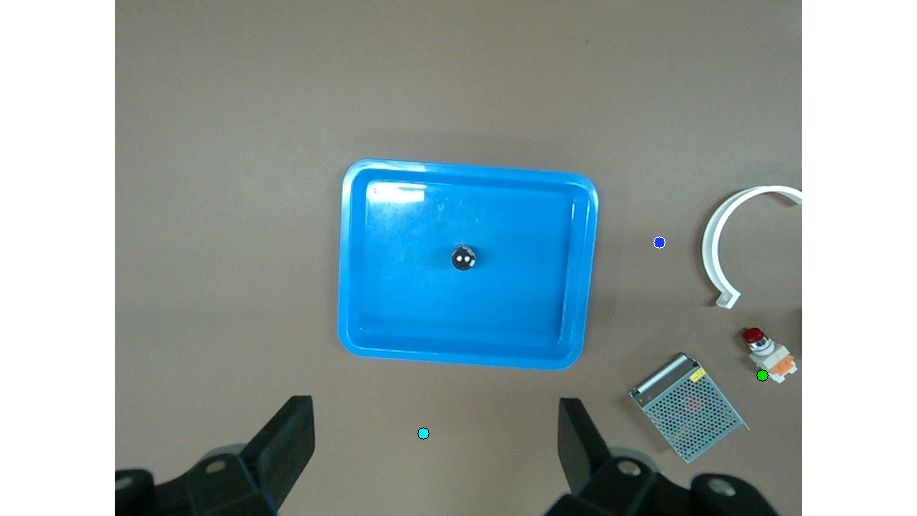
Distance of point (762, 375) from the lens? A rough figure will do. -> 60 centimetres
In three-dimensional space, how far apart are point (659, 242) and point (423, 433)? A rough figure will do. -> 44 centimetres
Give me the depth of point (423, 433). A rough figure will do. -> 61 centimetres
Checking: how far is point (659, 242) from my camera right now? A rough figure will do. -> 58 centimetres
